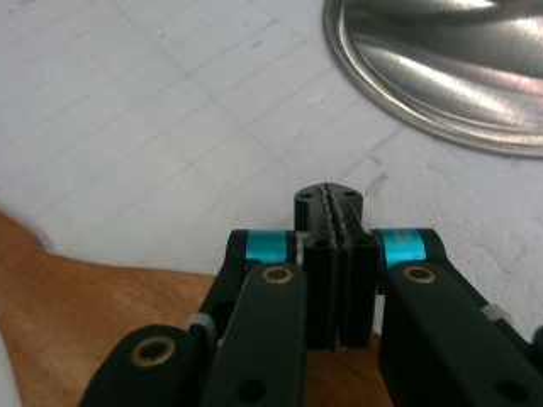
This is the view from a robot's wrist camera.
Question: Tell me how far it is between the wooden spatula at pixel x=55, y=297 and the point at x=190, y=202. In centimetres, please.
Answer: 4.7

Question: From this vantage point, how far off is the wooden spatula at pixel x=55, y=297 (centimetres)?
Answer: 10.7

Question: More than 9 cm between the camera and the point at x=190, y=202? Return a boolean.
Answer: True

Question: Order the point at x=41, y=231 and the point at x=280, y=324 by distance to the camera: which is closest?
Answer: point at x=280, y=324

